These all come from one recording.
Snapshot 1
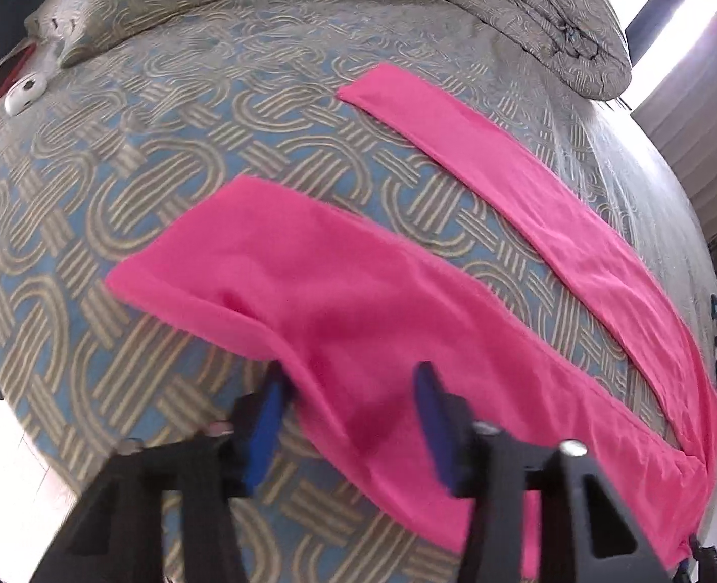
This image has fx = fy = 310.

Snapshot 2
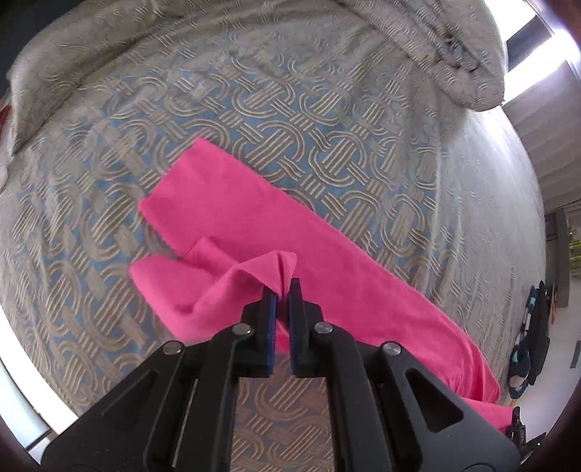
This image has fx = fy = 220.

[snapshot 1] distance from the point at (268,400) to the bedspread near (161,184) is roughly 134 mm
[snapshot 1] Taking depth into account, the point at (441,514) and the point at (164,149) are 256 mm apart.
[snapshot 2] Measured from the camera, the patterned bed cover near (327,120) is 272 mm away.
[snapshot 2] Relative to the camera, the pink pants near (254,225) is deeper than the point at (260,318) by 122 mm.
